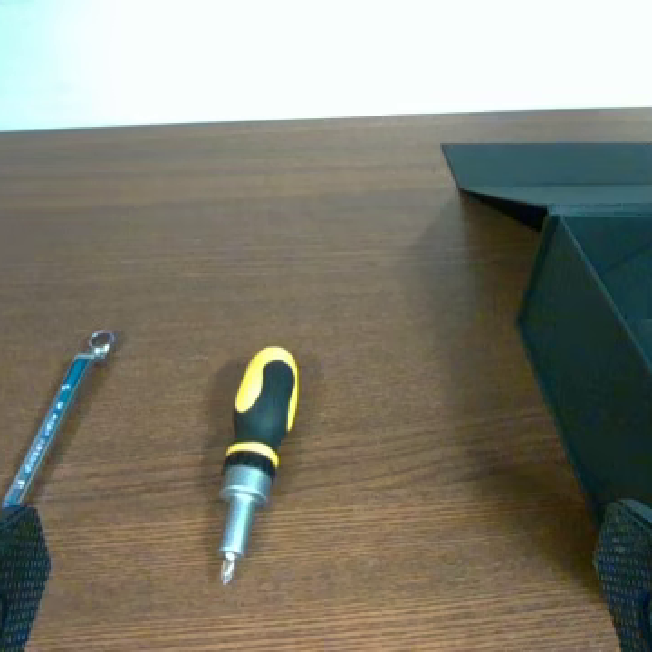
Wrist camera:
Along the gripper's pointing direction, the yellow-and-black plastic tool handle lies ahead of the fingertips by 6.6 inches.
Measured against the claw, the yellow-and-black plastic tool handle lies left.
